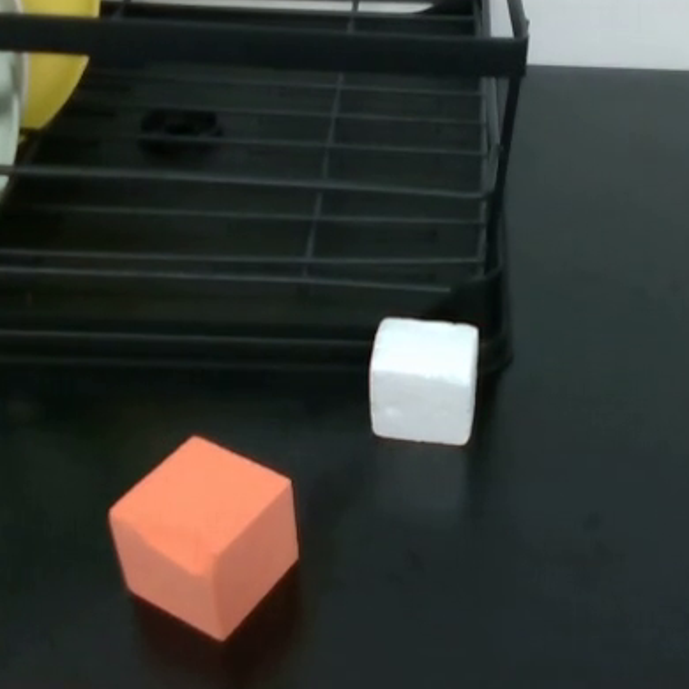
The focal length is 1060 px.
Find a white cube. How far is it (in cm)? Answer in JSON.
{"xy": [426, 380], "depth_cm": 31.7}
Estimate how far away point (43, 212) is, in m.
0.389
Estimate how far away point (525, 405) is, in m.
0.347
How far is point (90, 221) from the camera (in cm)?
38.9
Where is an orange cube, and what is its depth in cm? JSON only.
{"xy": [207, 532], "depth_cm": 25.9}
